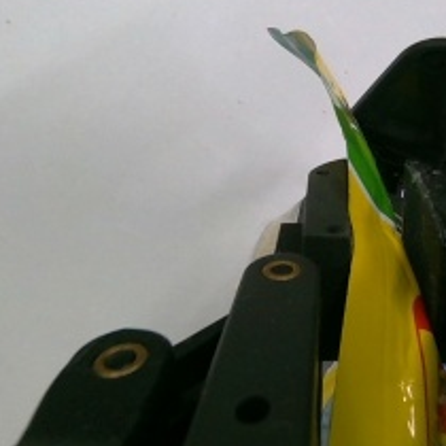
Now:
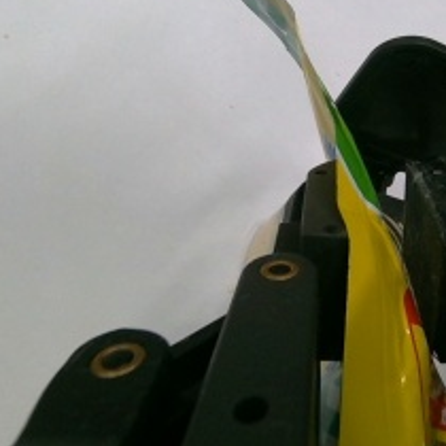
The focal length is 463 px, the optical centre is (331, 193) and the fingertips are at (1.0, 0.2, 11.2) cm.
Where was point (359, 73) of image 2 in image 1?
[386, 74]
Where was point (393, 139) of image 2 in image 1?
[410, 140]
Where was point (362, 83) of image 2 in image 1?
[387, 85]
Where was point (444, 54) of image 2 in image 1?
out of view
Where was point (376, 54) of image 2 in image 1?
[407, 55]
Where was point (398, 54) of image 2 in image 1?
[428, 55]
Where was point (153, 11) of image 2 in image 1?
[160, 2]
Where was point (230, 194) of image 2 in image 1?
[236, 192]
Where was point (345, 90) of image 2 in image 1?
[368, 91]
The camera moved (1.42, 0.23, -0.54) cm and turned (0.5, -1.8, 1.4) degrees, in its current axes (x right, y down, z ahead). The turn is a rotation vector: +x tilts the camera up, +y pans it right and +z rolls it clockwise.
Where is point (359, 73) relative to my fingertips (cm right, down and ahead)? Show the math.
Same point in image 1: (386, 74)
Lens distortion: small
Corrected for the turn = (386, 74) rotated by (-0.5, 1.8, -1.4) degrees = (398, 76)
Disparity in x = 398 - 359 = 39 px
Pixels from centre = 398 - 331 = 67 px
Depth = (focal length * move right - pixels from centre * move ahead) / disparity = (463 * 1.42 - 67 * (-0.54)) / 39 = (657.46 - (-36.18)) / 39 = 693.64 / 39 = 17.8 cm
Right of the camera = (x - centre x) * depth / focal length = (359 - 331) * 17.8 / 463 = 1.1 cm
Down from the camera = (y - centre y) * depth / focal length = (73 - 193) * 17.8 / 463 = -4.6 cm
From the fingertips = (right, down, depth) - fingertips = (1.1, -4.6, 17.8) - (1.0, 0.2, 11.2) = (0.1, -4.8, 6.6) cm
Between the fingers? no
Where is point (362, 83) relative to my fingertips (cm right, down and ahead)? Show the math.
Same point in image 1: (387, 85)
Lens distortion: small
Corrected for the turn = (387, 85) rotated by (-0.5, 1.8, -1.4) degrees = (399, 87)
Disparity in x = 399 - 362 = 37 px
Pixels from centre = 399 - 331 = 68 px
Depth = (focal length * move right - pixels from centre * move ahead) / disparity = (463 * 1.42 - 68 * (-0.54)) / 37 = (657.46 - (-36.72)) / 37 = 694.18 / 37 = 18.8 cm
Right of the camera = (x - centre x) * depth / focal length = (362 - 331) * 18.8 / 463 = 1.3 cm
Down from the camera = (y - centre y) * depth / focal length = (83 - 193) * 18.8 / 463 = -4.5 cm
From the fingertips = (right, down, depth) - fingertips = (1.3, -4.5, 18.8) - (1.0, 0.2, 11.2) = (0.3, -4.7, 7.6) cm
Between the fingers? no
